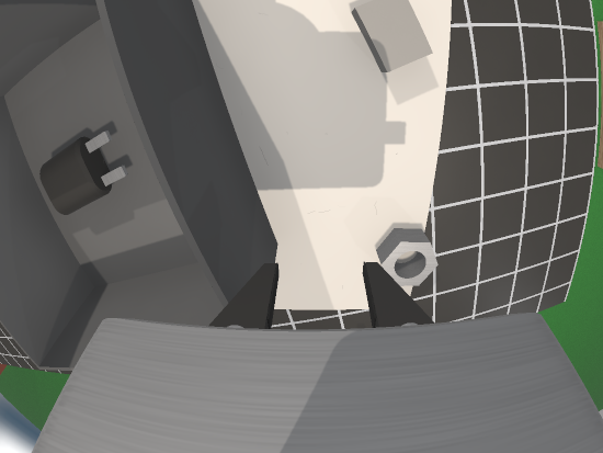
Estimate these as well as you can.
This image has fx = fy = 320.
| distance from camera to the block at <391, 31> (mm) | 127 |
| the bin at <80, 94> distance from the charger at <79, 174> (mm) | 50 |
| which farther the nut at <412, 267> vs the charger at <79, 174> | nut |
| depth at the spot at <478, 80> (mm) | 149 |
| far object the spot at <502, 140> vs the spot at <464, 305> | spot at <464, 305> |
| camera range to the bin at <80, 94> (mm) | 151 |
| depth at the spot at <3, 192> (mm) | 146 |
